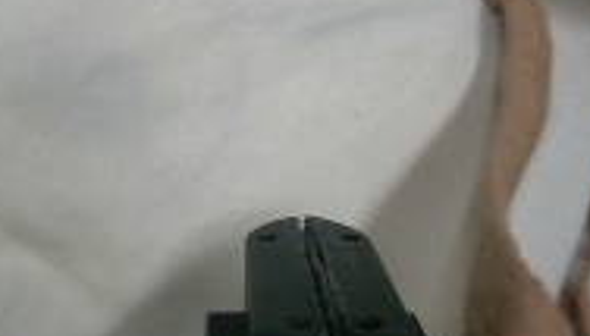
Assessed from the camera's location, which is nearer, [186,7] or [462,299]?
[462,299]

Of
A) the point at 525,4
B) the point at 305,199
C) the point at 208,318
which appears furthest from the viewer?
the point at 525,4

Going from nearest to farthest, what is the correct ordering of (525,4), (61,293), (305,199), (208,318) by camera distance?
1. (208,318)
2. (61,293)
3. (305,199)
4. (525,4)

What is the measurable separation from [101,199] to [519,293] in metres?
0.07

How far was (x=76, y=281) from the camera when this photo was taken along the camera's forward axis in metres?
0.11

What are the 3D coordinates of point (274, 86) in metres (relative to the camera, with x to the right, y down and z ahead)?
(-0.005, -0.017, 0.144)

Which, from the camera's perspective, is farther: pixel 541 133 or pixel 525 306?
pixel 541 133

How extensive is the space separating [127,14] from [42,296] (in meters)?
0.06

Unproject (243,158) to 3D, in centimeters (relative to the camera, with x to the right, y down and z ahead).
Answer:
(-1.0, -0.2, 13.4)

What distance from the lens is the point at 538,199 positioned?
14.4 cm

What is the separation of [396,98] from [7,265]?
0.290 feet

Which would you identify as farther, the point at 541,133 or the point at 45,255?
the point at 541,133

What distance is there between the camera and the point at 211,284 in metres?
0.12

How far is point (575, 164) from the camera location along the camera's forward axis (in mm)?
152

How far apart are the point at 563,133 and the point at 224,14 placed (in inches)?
3.07

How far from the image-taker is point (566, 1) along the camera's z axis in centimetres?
17.5

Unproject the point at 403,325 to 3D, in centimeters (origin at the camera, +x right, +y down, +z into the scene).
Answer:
(1.2, 1.8, 7.8)

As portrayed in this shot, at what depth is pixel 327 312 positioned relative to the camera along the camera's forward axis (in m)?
0.08

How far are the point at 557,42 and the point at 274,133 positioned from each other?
7.4 cm

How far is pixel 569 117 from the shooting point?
15.7 cm

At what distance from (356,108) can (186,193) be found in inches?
1.72

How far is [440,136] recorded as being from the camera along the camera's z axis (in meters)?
0.15

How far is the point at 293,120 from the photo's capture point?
14.2 centimetres
